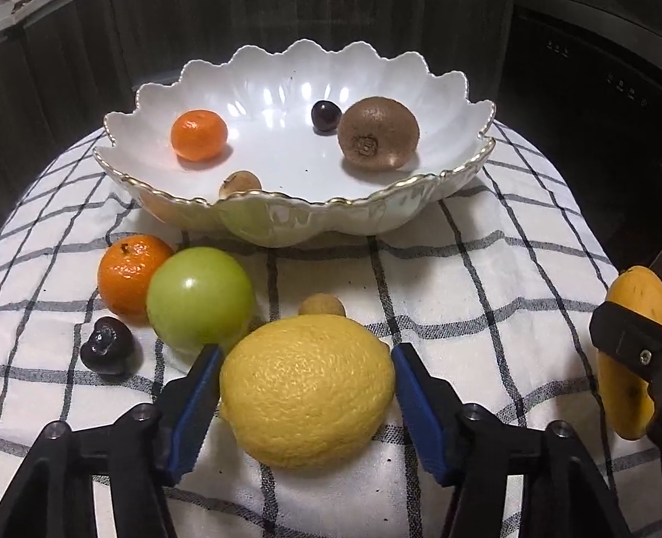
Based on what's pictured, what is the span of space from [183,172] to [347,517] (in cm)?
25.1

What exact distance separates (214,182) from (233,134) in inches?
3.12

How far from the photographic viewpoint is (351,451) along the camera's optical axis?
0.09m

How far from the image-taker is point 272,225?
13.4 cm

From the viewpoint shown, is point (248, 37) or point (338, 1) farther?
point (248, 37)

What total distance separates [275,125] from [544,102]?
1.947 ft

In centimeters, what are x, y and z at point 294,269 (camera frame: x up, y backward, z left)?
(0.0, -18.3, 2.0)

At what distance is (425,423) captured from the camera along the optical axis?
0.258ft

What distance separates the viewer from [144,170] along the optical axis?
0.20 metres

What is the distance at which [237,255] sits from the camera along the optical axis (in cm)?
18.8

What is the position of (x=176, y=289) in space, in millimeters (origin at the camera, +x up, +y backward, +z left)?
(-8, -116, 60)

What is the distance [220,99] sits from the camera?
282 millimetres

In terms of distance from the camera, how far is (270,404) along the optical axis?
0.09 metres

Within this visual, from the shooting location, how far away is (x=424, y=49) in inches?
25.48

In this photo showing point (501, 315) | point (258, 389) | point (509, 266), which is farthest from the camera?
point (509, 266)

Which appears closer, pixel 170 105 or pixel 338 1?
pixel 170 105

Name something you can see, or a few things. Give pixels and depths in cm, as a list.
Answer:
- lemon (306,391): 8.8 cm

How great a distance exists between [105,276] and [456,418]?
0.535ft
